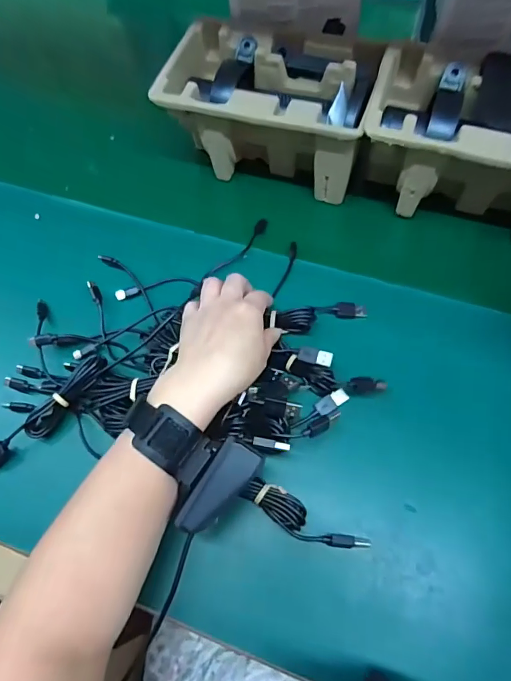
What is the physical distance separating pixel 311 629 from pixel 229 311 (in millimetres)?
252

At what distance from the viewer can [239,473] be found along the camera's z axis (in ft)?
0.977

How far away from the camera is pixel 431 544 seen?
0.343 m

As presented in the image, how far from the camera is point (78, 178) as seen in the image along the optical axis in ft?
7.865

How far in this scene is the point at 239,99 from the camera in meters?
0.434

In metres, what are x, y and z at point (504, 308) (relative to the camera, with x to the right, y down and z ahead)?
(0.281, -0.036, 0.486)

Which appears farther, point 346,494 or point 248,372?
point 346,494

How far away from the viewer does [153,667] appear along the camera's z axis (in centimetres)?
42.5

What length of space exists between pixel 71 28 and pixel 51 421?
2.318 m

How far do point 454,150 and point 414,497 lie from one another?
305 mm

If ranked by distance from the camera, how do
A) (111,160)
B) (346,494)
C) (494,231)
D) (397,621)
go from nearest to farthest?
(397,621) → (346,494) → (494,231) → (111,160)

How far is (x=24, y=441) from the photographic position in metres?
0.400

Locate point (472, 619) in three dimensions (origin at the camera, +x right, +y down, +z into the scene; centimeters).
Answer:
(16.2, 20.8, 32.2)

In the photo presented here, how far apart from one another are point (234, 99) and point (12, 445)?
39.6cm

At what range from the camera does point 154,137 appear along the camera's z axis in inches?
97.89

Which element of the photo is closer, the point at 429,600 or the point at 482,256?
the point at 429,600

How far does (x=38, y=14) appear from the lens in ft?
6.358

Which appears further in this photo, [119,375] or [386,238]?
[386,238]

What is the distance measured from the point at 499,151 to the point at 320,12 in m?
0.277

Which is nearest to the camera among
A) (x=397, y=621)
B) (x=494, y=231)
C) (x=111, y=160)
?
(x=397, y=621)

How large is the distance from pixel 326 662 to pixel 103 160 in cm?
262.4

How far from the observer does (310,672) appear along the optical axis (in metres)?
0.317

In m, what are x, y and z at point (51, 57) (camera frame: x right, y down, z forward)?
(-0.993, -1.374, 2.097)
